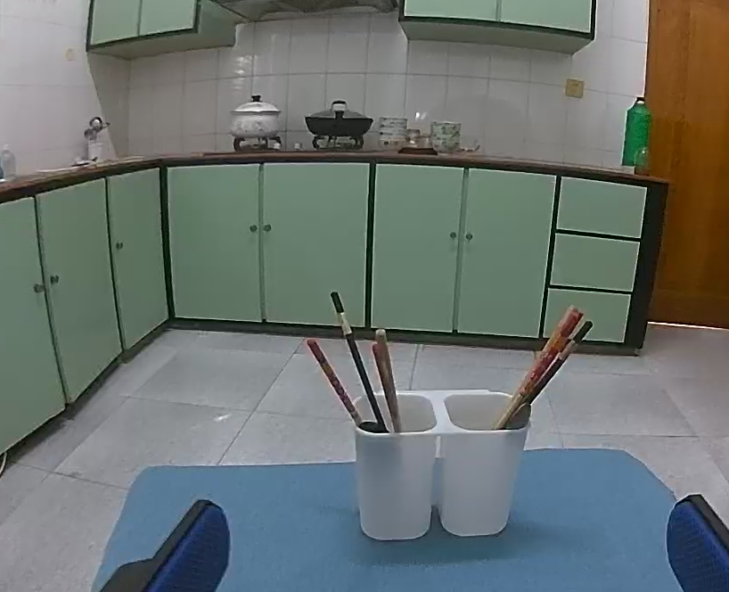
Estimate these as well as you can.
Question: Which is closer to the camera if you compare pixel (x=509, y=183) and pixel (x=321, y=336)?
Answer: pixel (x=509, y=183)

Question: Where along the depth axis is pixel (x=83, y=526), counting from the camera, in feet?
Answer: 3.7 feet

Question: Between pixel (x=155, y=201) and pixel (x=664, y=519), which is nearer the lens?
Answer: pixel (x=664, y=519)

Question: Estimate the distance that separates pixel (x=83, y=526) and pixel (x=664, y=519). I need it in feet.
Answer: 4.1 feet

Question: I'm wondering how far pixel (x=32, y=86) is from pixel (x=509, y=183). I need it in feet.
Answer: 6.8 feet

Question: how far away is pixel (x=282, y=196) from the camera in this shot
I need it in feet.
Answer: 7.2 feet

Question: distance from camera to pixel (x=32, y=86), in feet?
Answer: 6.3 feet

